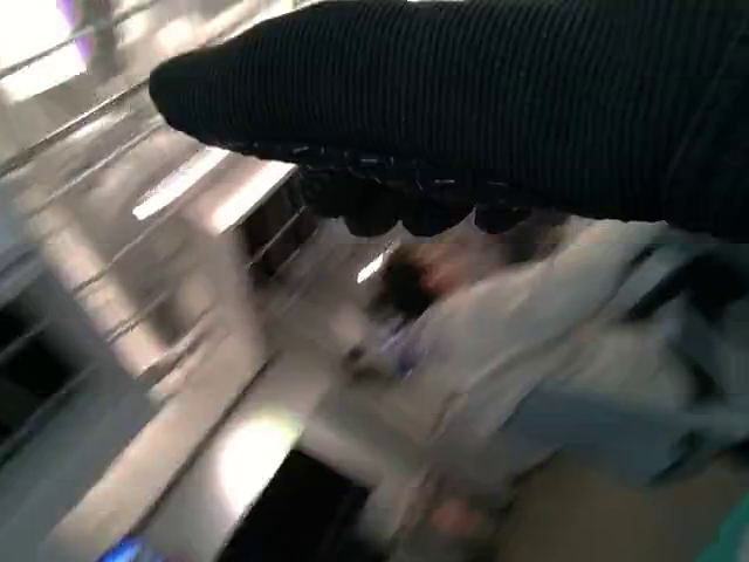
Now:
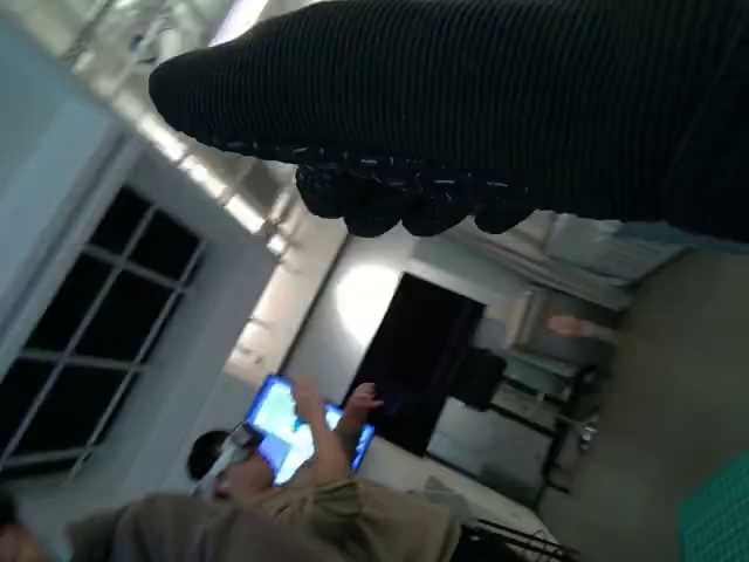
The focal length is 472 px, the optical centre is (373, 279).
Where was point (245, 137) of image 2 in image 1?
on the gripper
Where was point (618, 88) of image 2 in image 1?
on the gripper
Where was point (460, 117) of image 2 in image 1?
on the gripper
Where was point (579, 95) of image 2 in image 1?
on the gripper
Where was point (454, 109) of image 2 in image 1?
on the gripper
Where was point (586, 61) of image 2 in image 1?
on the gripper
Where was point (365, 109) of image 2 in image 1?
on the gripper
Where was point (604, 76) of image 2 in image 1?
on the gripper
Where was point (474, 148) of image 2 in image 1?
on the gripper
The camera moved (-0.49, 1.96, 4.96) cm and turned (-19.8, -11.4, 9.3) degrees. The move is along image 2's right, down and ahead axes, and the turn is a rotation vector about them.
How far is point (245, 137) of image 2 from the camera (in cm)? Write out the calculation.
In image 1: it moves with the camera, so can't triangulate
Depth ≈ 8.3 cm
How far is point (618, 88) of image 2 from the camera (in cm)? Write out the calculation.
In image 1: it moves with the camera, so can't triangulate
Depth ≈ 6.0 cm
